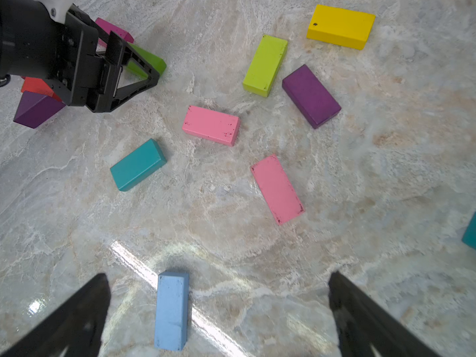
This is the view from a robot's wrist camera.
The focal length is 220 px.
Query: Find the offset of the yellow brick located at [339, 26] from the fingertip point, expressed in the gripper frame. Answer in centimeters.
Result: 12.3 cm right, 9.8 cm up, 21.0 cm forward
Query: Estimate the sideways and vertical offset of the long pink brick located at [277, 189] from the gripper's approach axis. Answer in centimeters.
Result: 5.2 cm right, 3.6 cm down
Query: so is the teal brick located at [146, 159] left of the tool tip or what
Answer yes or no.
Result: yes
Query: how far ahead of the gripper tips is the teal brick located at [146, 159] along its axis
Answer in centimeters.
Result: 16.3 cm
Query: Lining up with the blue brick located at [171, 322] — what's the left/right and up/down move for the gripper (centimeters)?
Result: 5.0 cm left, 14.0 cm down
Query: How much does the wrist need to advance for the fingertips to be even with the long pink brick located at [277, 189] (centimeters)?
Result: 12.1 cm
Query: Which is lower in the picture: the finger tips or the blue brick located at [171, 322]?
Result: the blue brick located at [171, 322]
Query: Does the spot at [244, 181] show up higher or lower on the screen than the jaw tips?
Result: higher
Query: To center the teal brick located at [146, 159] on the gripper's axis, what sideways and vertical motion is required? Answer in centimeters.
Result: 8.8 cm left, 2.8 cm down
